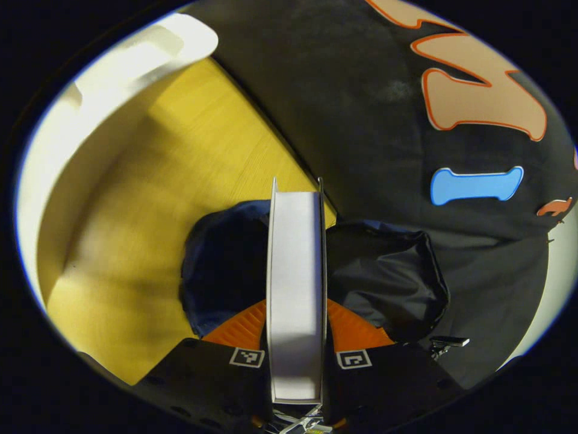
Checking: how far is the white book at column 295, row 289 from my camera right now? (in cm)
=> 10.4 cm.
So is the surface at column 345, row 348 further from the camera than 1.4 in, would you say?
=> Yes.
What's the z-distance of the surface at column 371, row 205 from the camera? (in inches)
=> 21.6 in.
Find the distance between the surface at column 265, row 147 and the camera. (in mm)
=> 394 mm.
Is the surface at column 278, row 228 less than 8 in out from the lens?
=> Yes.
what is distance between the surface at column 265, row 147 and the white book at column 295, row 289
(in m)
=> 0.367 m.
